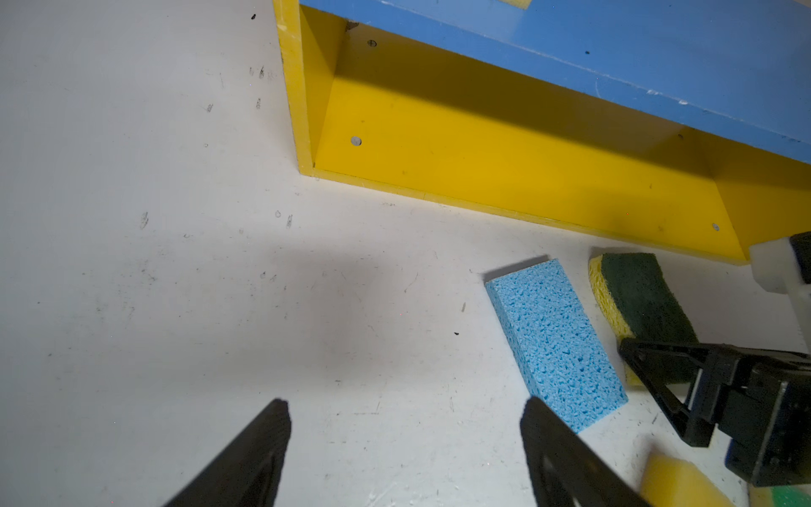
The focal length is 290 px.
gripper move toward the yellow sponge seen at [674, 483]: 197 millimetres to the right, 148 millimetres down, 50 millimetres forward
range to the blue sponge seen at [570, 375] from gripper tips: 191 millimetres
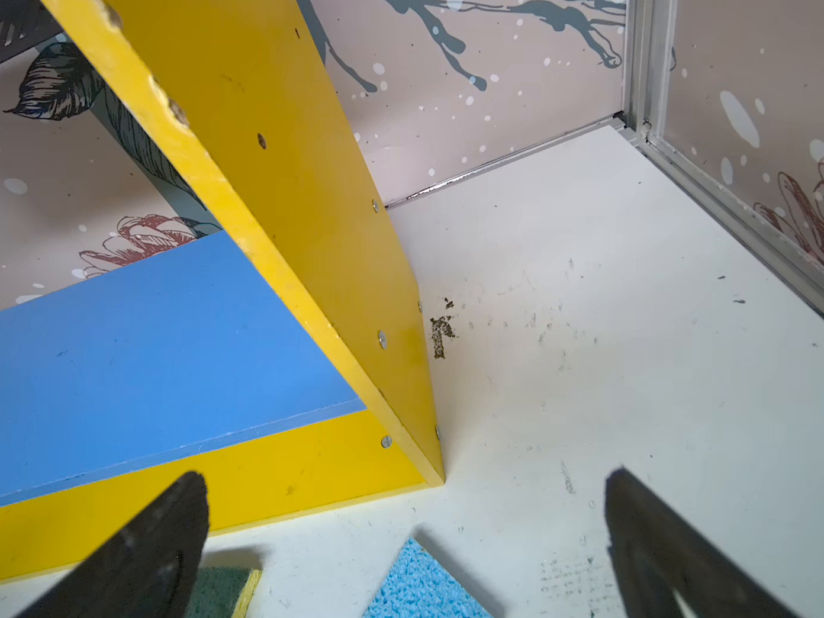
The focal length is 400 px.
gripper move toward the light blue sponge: 9 millimetres to the right, 209 millimetres down, 81 millimetres forward
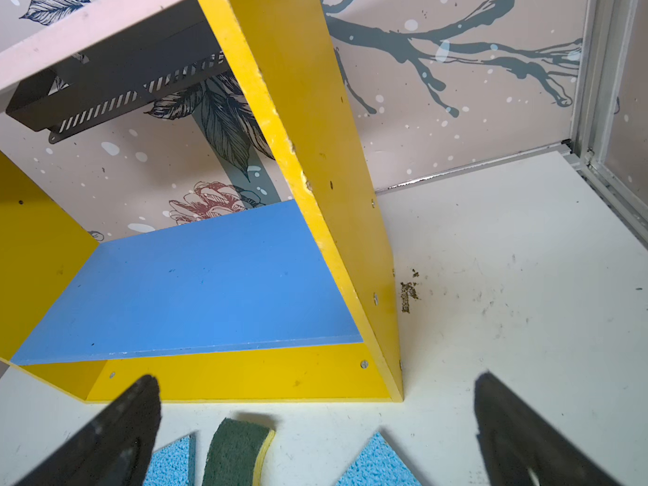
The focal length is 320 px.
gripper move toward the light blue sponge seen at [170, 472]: 178 millimetres to the left, 344 millimetres down, 144 millimetres forward
